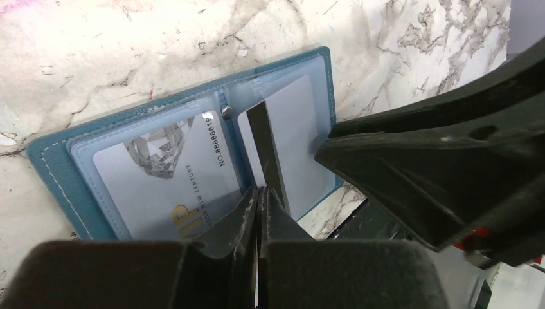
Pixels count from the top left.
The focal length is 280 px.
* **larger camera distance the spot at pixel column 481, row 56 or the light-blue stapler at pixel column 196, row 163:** not visible
* **black-striped card visible:** yes
* **Distance (the spot at pixel column 343, row 117, the spot at pixel column 192, row 194) (centimetres):** 12.8
